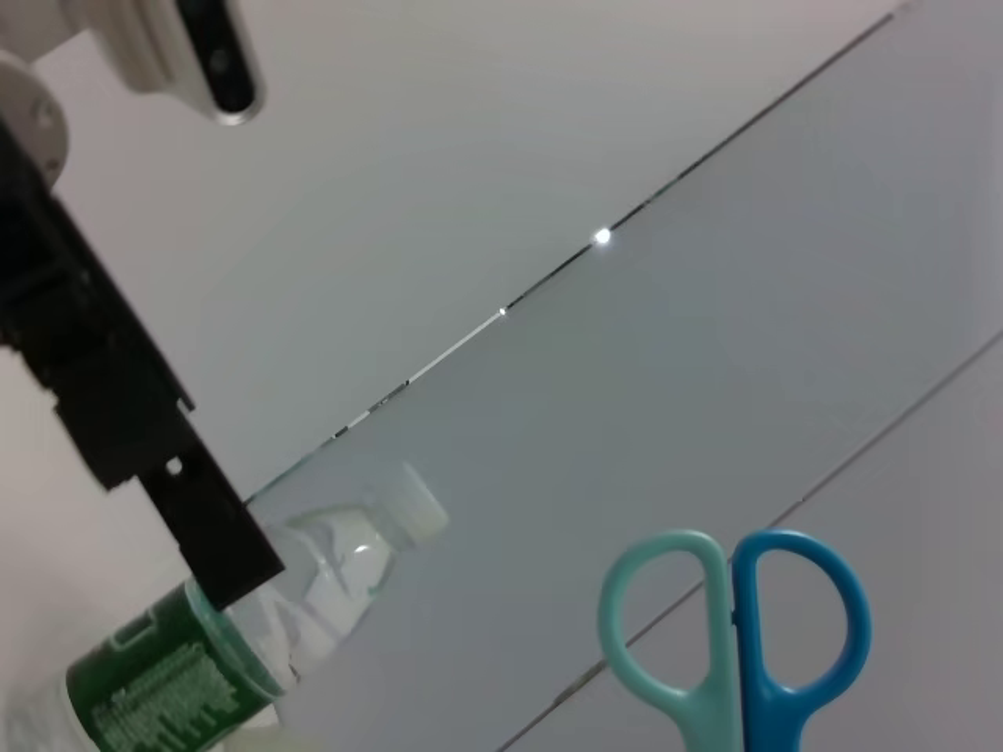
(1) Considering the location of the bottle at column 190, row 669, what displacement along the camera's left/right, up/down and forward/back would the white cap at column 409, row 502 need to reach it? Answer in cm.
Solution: 7.6 to the left; 5.7 down; 2.8 back
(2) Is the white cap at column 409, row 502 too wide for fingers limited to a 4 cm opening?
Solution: no
